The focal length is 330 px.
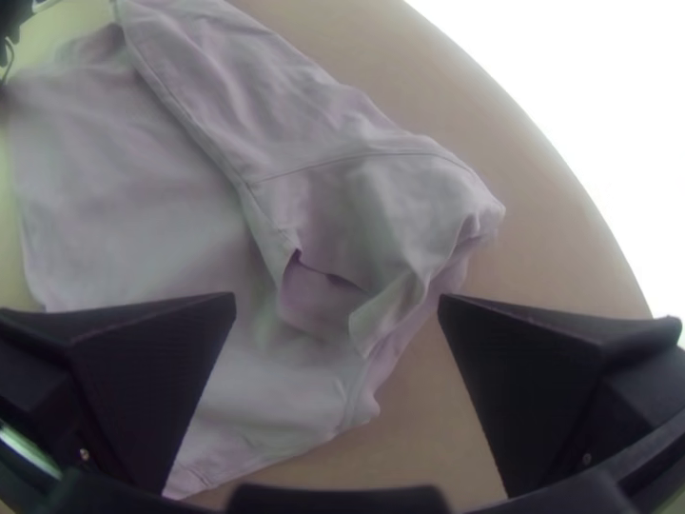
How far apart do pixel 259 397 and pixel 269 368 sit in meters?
0.025

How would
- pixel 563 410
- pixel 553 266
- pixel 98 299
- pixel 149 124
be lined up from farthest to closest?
pixel 553 266 → pixel 149 124 → pixel 98 299 → pixel 563 410

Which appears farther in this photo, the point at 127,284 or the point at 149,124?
the point at 149,124

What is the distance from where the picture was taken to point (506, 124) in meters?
0.360

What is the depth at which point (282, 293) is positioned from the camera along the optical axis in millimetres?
241

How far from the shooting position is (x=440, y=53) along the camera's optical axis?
1.234 feet

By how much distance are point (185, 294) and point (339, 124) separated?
21.0 cm

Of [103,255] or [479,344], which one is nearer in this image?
[479,344]

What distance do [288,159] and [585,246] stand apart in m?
0.373

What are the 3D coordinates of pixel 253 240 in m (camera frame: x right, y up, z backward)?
(-0.071, 0.013, -0.257)

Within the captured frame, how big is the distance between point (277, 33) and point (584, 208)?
0.470m

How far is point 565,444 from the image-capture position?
0.155 feet

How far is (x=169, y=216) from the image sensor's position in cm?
25.4

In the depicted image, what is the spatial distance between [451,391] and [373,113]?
282 millimetres

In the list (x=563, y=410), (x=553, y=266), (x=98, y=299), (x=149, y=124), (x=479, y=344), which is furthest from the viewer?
(x=553, y=266)

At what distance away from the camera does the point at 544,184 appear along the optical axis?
13.62 inches

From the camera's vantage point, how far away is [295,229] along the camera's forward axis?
0.251 m

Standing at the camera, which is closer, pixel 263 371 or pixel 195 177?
pixel 263 371

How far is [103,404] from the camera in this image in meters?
0.046

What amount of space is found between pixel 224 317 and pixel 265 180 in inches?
7.29

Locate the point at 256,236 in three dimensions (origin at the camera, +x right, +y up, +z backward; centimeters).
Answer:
(-6.7, 1.5, -24.9)

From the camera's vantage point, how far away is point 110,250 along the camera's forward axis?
0.236m

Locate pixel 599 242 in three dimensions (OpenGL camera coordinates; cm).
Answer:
(34.9, 0.8, -34.3)
